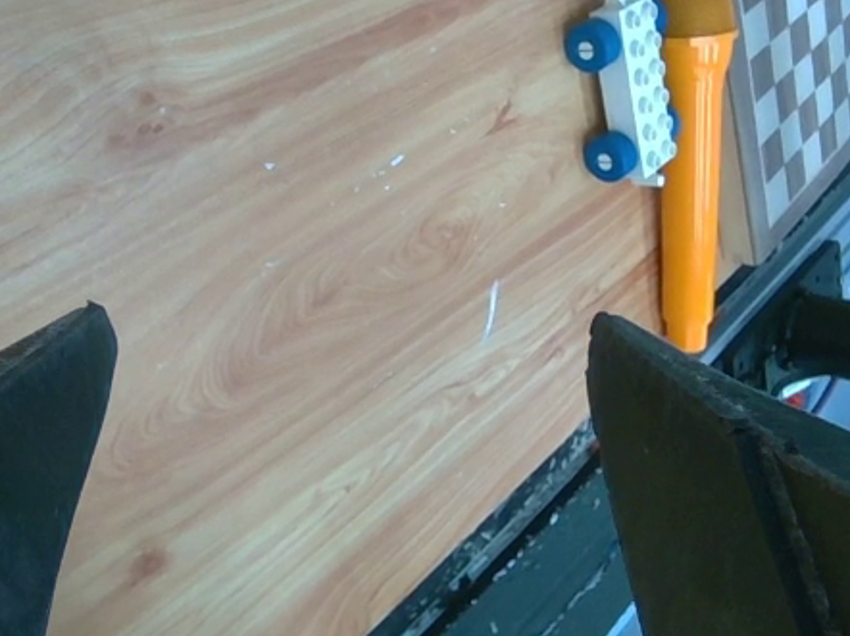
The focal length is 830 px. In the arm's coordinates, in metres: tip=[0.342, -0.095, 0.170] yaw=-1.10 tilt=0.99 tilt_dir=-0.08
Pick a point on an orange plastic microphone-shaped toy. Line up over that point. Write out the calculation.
Orange plastic microphone-shaped toy: at (697, 2)
Where the gripper would land: (41, 243)
Gap right in the image ≈ 0.352 m
Gap up in the image ≈ 0.116 m
Image right, in the arm's axes = (cos(yaw), sin(yaw)) = (cos(-1.10), sin(-1.10)) = (0.454, -0.891)
Image up, in the arm's axes = (-sin(yaw), cos(yaw)) = (0.891, 0.454)
Move = gap right * image right + gap up * image up = 0.352 * (0.454, -0.891) + 0.116 * (0.891, 0.454) = (0.263, -0.261) m
Goal = tip + move = (0.342, -0.095) + (0.263, -0.261) = (0.605, -0.356) m
Length of the move = sqrt(0.263^2 + (-0.261)^2) = 0.371 m
Lined up before moving (within 0.02 m)? 0.371 >= 0.02, so no
